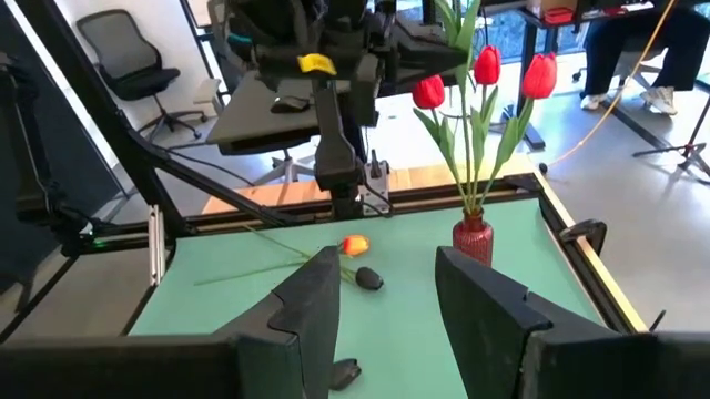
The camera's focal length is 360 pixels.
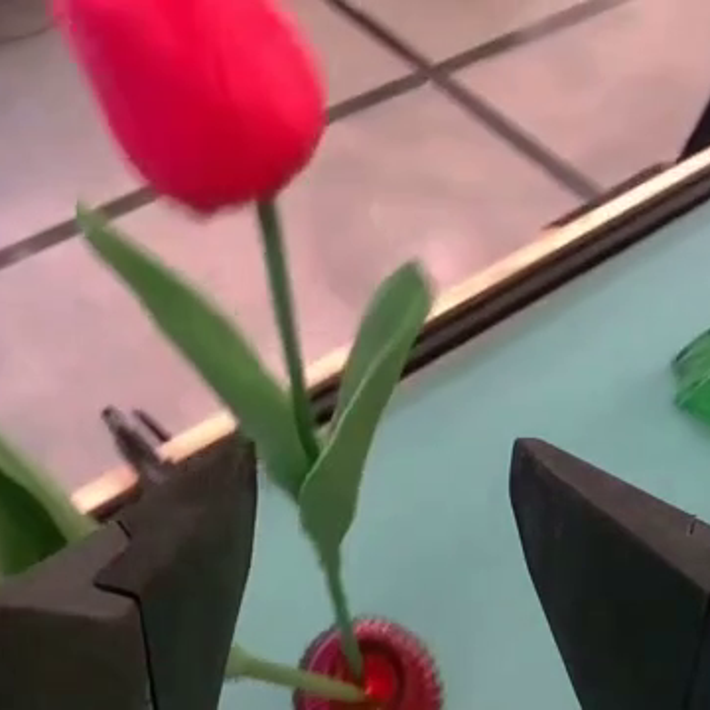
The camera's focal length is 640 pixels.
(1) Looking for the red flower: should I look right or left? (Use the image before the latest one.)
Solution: right
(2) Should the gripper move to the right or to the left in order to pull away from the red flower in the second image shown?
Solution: right
